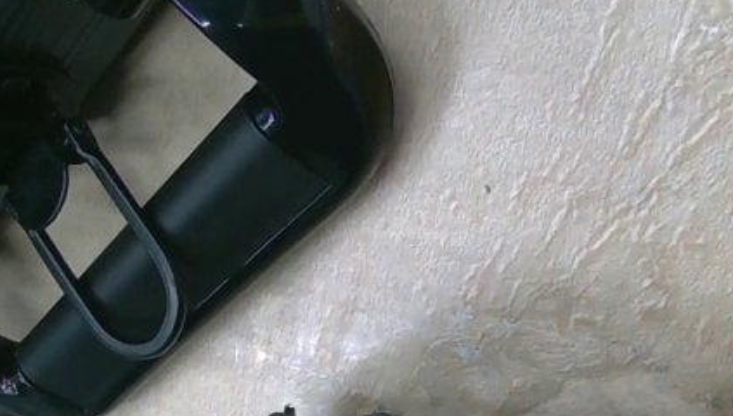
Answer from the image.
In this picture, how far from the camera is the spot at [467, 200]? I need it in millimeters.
140
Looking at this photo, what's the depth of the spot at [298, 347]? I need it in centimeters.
16.1
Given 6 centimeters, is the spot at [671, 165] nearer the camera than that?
no
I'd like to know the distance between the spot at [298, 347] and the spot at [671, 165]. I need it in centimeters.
8.3
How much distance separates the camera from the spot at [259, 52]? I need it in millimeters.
124
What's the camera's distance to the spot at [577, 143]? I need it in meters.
0.129
